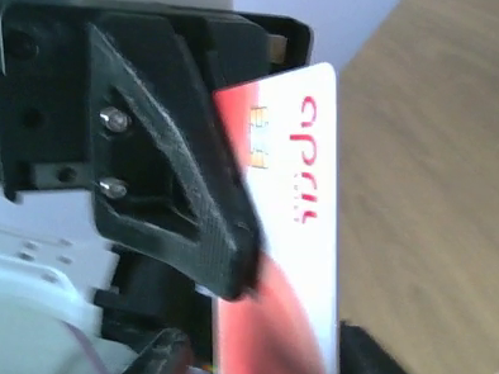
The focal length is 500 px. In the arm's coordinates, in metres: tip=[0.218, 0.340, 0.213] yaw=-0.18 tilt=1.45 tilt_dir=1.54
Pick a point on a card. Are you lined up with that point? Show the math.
Card: at (276, 335)
Where the gripper would land if it went straight down: (262, 355)
Gap right in the image: about 0.009 m
Gap up in the image: about -0.003 m
Image right, in the arm's axes = (cos(yaw), sin(yaw)) = (cos(-0.18), sin(-0.18)) = (0.984, -0.179)
Image up, in the arm's axes = (-sin(yaw), cos(yaw)) = (0.179, 0.984)
Move = gap right * image right + gap up * image up = 0.009 * (0.984, -0.179) + (-0.003) * (0.179, 0.984) = (0.008, -0.005) m
Goal = tip + move = (0.218, 0.340) + (0.008, -0.005) = (0.226, 0.335) m
Distance to move = sqrt(0.008^2 + (-0.005)^2) = 0.009 m
Lined up (within 0.02 m)? 0.009 < 0.02, so yes
